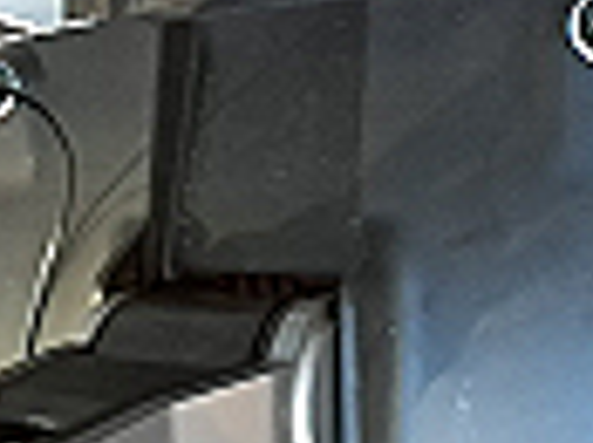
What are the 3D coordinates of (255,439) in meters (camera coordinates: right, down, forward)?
(-0.022, 0.122, 0.341)

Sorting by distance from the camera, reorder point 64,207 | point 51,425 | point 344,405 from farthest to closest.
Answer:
point 64,207 > point 344,405 > point 51,425

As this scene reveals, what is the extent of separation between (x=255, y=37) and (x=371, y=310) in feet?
0.909

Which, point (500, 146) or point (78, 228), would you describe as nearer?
point (500, 146)

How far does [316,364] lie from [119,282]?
7.78 inches

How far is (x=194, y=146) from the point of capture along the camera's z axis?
1.820 feet

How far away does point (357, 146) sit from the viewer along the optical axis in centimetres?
48.5

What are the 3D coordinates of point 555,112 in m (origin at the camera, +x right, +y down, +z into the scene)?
(0.177, -0.074, 0.387)

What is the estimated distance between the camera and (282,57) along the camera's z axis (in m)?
0.534

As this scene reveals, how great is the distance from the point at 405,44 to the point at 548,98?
11.5 centimetres

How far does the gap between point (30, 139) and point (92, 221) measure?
111 mm

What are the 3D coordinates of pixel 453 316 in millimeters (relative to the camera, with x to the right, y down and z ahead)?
(110, 67, 408)

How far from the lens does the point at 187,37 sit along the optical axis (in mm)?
565

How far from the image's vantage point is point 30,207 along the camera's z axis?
586 mm

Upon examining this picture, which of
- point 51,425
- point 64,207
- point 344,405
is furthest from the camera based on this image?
point 64,207

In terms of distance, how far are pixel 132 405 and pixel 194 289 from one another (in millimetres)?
191

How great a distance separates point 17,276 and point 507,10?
48.8cm

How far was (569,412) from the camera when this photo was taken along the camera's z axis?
37.2cm

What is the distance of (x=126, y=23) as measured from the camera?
0.559 metres

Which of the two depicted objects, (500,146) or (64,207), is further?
(64,207)

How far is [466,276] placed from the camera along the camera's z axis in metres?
0.407

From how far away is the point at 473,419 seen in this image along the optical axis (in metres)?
0.397

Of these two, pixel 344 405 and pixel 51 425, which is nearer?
pixel 51 425
